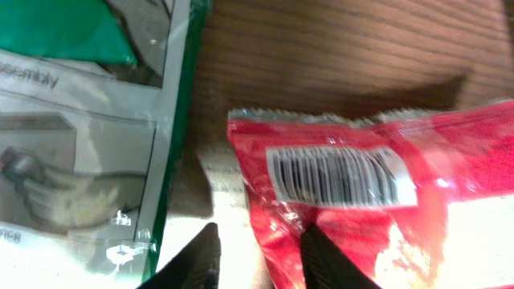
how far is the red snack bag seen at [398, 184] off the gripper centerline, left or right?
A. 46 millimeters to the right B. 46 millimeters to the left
A
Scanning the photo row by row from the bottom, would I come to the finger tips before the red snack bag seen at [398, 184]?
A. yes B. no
A
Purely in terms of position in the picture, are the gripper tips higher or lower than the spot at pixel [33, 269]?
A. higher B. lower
A
